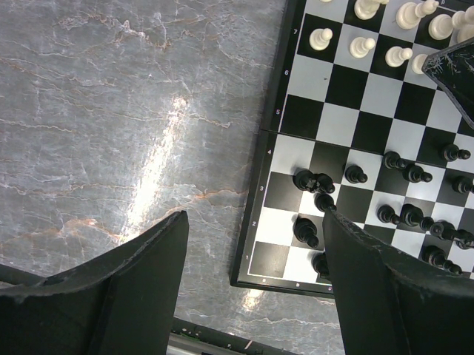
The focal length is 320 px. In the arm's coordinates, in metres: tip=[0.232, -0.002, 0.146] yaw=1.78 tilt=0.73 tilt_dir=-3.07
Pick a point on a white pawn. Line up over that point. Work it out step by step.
White pawn: at (396, 55)
Going straight down, the gripper lands at: (237, 174)
Error right in the image ≈ 0.128 m
Error up in the image ≈ 0.099 m
Image right, in the arm's axes = (cos(yaw), sin(yaw)) = (cos(1.78), sin(1.78)) = (-0.208, 0.978)
Image up, in the arm's axes = (-sin(yaw), cos(yaw)) = (-0.978, -0.208)
Move = error right · image right + error up · image up = 0.128 · (-0.208, 0.978) + 0.099 · (-0.978, -0.208) = (-0.123, 0.105) m
Target = tip + move = (0.232, -0.002) + (-0.123, 0.105) = (0.109, 0.103) m
Distance to move = √((-0.123)² + 0.105²) = 0.162 m
Lined up already (within 0.02 m)? 0.162 ≥ 0.02, so no
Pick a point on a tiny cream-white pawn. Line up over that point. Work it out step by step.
Tiny cream-white pawn: at (361, 44)
Going straight down, the gripper lands at: (237, 174)
Error right in the image ≈ 0.098 m
Error up in the image ≈ 0.106 m
Image right, in the arm's axes = (cos(yaw), sin(yaw)) = (cos(1.78), sin(1.78)) = (-0.208, 0.978)
Image up, in the arm's axes = (-sin(yaw), cos(yaw)) = (-0.978, -0.208)
Move = error right · image right + error up · image up = 0.098 · (-0.208, 0.978) + 0.106 · (-0.978, -0.208) = (-0.124, 0.074) m
Target = tip + move = (0.232, -0.002) + (-0.124, 0.074) = (0.108, 0.072) m
Distance to move = √((-0.124)² + 0.074²) = 0.144 m
Lined up already (within 0.02 m)? 0.144 ≥ 0.02, so no
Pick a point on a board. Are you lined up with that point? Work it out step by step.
Board: at (352, 109)
Going straight down, the gripper lands at: (237, 174)
Error right in the image ≈ 0.097 m
Error up in the image ≈ 0.057 m
Image right, in the arm's axes = (cos(yaw), sin(yaw)) = (cos(1.78), sin(1.78)) = (-0.208, 0.978)
Image up, in the arm's axes = (-sin(yaw), cos(yaw)) = (-0.978, -0.208)
Move = error right · image right + error up · image up = 0.097 · (-0.208, 0.978) + 0.057 · (-0.978, -0.208) = (-0.076, 0.083) m
Target = tip + move = (0.232, -0.002) + (-0.076, 0.083) = (0.156, 0.081) m
Distance to move = √((-0.076)² + 0.083²) = 0.113 m
Lined up (within 0.02 m)? 0.113 ≥ 0.02, so no
